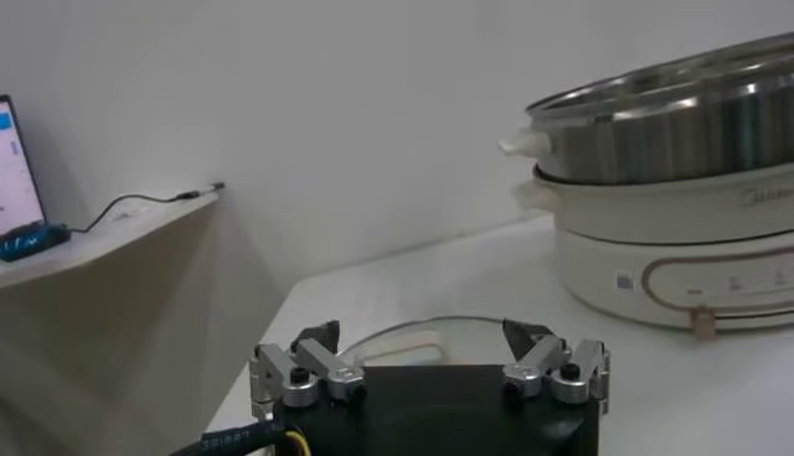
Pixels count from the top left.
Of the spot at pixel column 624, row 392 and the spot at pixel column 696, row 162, the spot at pixel column 624, row 392 is lower.
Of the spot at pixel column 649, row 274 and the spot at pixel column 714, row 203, the spot at pixel column 649, row 274 is lower.
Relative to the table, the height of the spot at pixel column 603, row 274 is 5.1cm.
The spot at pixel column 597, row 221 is 10.7cm above the table.
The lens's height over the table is 25.5cm.
